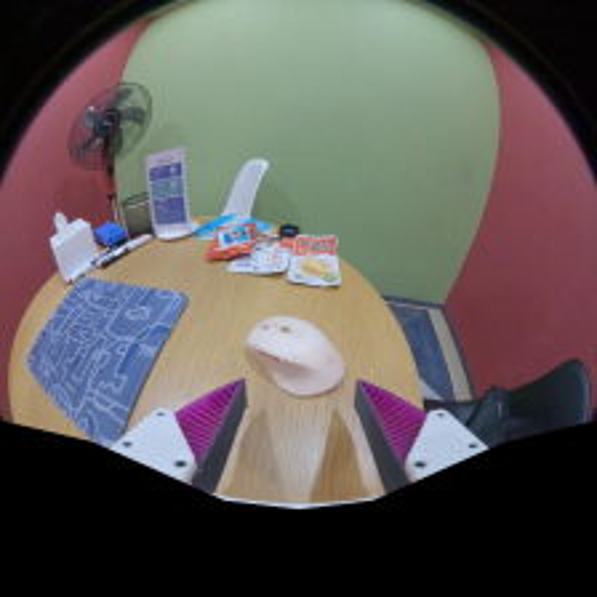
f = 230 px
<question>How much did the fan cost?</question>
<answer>Can't tell from the photo</answer>
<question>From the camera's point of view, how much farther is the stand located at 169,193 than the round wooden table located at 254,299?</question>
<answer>7.0 cm.</answer>
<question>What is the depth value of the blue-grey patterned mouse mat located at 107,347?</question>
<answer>22.0 cm from the camera.</answer>
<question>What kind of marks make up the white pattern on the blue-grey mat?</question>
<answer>Lines</answer>
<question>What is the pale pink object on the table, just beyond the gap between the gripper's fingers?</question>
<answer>A computer mouse</answer>
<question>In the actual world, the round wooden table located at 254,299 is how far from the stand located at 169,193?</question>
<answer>I'd say 31.2 cm.</answer>
